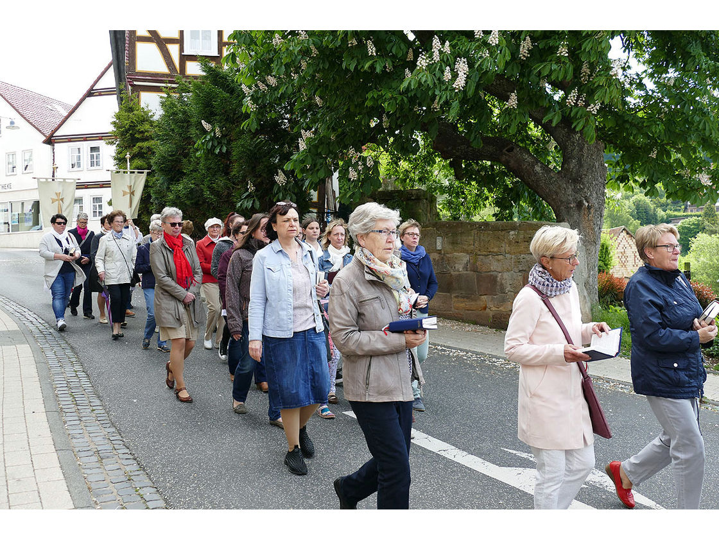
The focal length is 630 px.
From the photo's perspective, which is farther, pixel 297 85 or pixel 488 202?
pixel 488 202

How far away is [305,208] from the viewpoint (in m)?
14.5

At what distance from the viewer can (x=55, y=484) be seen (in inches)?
163

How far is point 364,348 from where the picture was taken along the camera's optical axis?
3285 millimetres

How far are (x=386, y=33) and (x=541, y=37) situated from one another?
214cm

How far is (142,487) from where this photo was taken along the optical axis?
4.20 m

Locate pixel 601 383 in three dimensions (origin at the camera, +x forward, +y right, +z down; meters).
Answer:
(7.68, 2.96, 1.40)

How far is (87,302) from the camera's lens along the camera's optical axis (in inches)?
447

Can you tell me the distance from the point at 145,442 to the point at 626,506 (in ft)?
12.0

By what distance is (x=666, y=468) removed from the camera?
4.94 meters

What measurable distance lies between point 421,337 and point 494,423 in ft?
9.70

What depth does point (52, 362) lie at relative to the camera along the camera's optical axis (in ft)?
25.8

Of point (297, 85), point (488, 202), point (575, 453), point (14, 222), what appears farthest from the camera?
point (14, 222)

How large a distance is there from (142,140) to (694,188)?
19.2 metres

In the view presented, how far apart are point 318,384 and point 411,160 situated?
11706 millimetres

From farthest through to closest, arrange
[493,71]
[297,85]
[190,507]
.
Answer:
[297,85] → [493,71] → [190,507]

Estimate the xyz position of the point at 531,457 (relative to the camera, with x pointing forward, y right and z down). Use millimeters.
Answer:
(5008, 1373, 1502)

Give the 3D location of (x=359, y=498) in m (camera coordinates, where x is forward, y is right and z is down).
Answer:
(3.59, 0.00, 1.31)

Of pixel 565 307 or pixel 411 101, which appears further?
pixel 411 101

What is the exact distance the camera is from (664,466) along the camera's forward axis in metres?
3.93

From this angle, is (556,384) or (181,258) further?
(181,258)

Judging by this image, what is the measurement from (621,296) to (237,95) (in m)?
10.1

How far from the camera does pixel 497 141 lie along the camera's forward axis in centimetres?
1166
